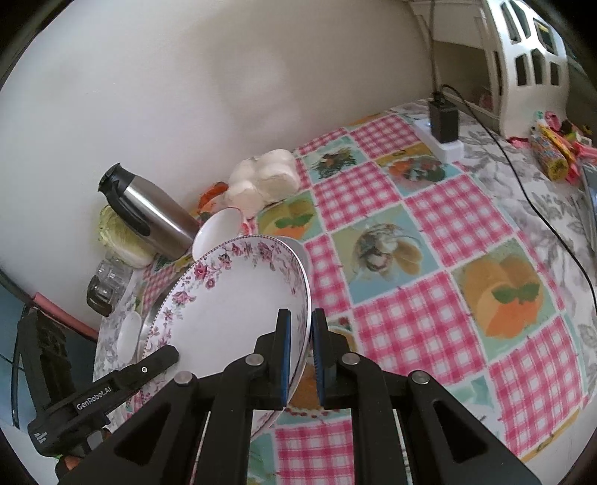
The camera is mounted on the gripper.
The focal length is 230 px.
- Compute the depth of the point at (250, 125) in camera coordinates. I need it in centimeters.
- approximately 49.6 centimeters
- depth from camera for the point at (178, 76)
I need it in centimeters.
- approximately 35.6 centimeters
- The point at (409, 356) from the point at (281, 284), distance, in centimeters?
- approximately 15.5 centimeters
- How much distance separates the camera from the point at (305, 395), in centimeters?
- approximately 22.6 centimeters
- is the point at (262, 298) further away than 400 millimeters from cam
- no
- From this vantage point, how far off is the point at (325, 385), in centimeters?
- approximately 6.7 centimeters
